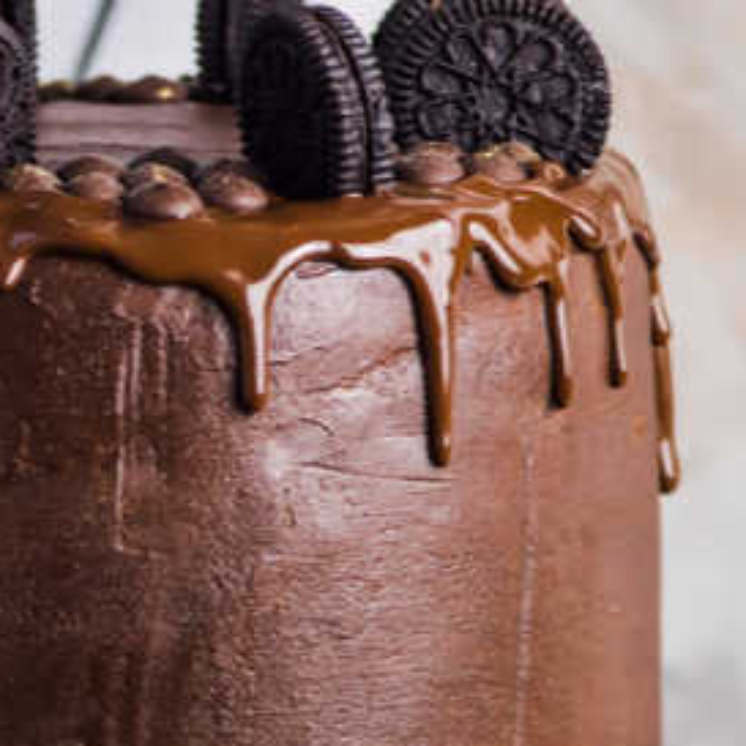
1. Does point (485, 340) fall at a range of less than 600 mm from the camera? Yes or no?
no
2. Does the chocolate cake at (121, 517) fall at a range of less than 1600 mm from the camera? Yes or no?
yes
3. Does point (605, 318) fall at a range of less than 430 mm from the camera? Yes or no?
no
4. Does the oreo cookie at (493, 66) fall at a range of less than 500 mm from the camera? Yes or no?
no
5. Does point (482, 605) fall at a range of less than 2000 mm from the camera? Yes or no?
yes
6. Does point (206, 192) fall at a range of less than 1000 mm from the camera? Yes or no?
yes
